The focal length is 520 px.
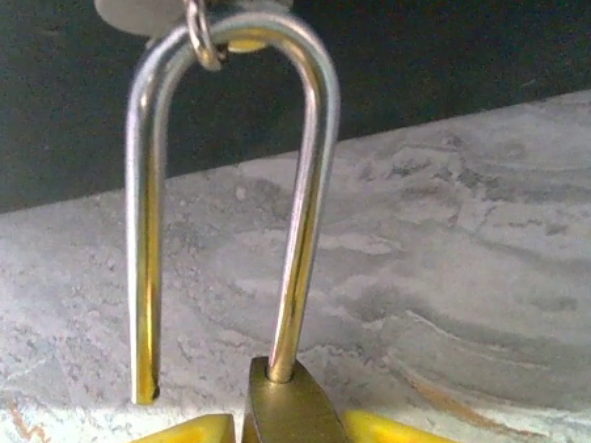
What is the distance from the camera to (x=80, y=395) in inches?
4.68

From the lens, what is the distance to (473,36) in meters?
0.071

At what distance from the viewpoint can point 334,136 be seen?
2.45 inches

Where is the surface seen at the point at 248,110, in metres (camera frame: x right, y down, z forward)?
(-0.008, -0.019, 0.088)

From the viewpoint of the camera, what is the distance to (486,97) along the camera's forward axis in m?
0.089

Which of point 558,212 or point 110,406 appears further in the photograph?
point 110,406

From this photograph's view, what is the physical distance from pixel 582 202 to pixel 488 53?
31 mm

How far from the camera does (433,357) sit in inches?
3.56

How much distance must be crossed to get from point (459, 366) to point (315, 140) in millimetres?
51

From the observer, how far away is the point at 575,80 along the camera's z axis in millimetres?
85

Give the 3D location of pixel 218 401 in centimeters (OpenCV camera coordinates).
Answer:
(-1.6, 3.8, 10.5)

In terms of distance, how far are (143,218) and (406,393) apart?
0.191ft

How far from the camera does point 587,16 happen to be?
6.9 cm

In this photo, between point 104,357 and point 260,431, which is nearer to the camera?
point 260,431

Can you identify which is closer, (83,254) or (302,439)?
(302,439)

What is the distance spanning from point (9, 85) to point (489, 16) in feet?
0.217

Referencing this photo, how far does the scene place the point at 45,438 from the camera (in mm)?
121

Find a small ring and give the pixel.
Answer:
(198,30)
